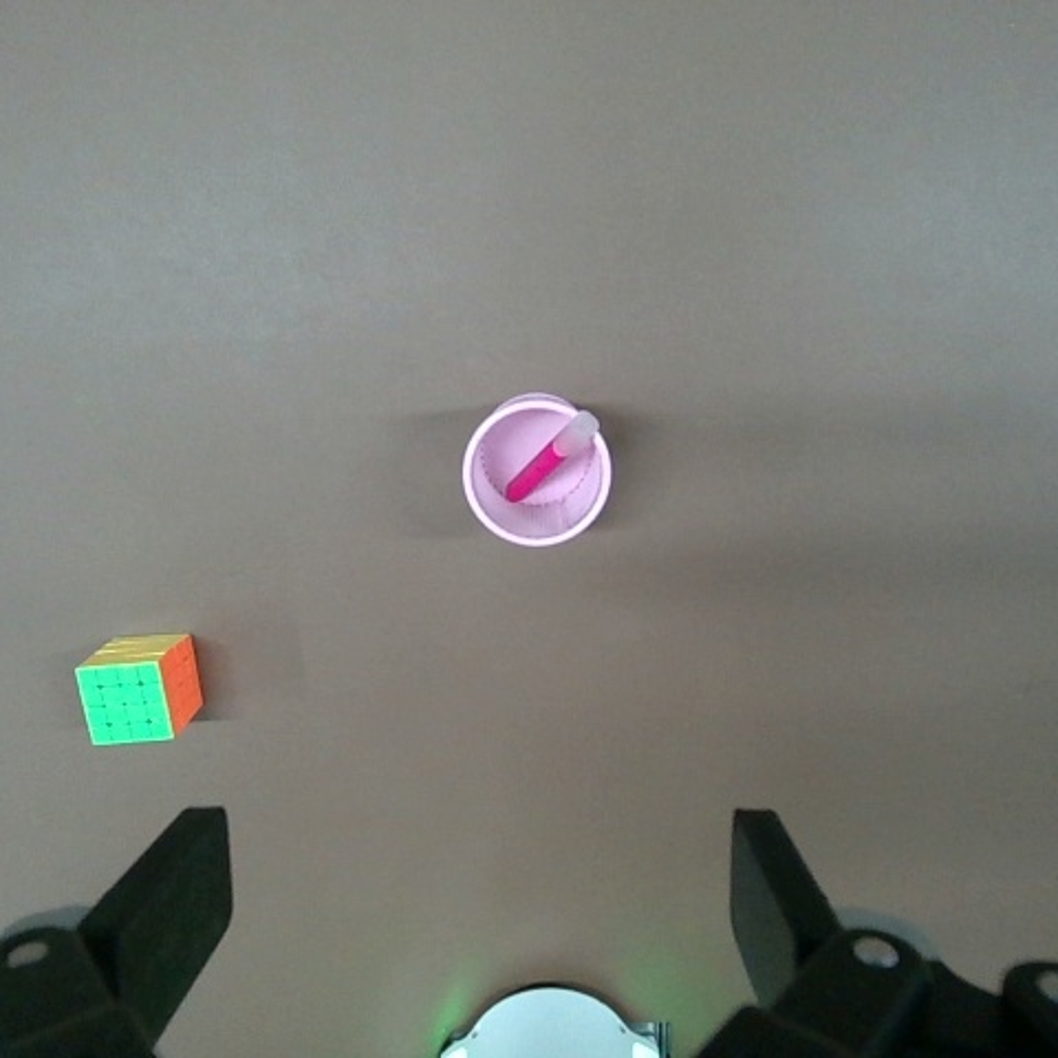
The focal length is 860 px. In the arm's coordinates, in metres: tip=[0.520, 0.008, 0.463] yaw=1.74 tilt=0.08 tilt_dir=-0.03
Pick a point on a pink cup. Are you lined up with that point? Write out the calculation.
Pink cup: pixel (536, 470)
Where the gripper would land: (529, 533)
Gap right in the image ≈ 0.004 m
Gap up in the image ≈ 0.038 m
Image right, in the arm's axes = (cos(yaw), sin(yaw)) = (cos(1.74), sin(1.74)) = (-0.168, 0.986)
Image up, in the arm's axes = (-sin(yaw), cos(yaw)) = (-0.986, -0.168)
Move = gap right · image right + gap up · image up = 0.004 · (-0.168, 0.986) + 0.038 · (-0.986, -0.168) = (-0.038, -0.002) m
New position = tip + move = (0.520, 0.008) + (-0.038, -0.002) = (0.482, 0.006) m
Length of the move = √((-0.038)² + (-0.002)²) = 0.038 m
Lined up (within 0.02 m)? 0.038 ≥ 0.02, so no
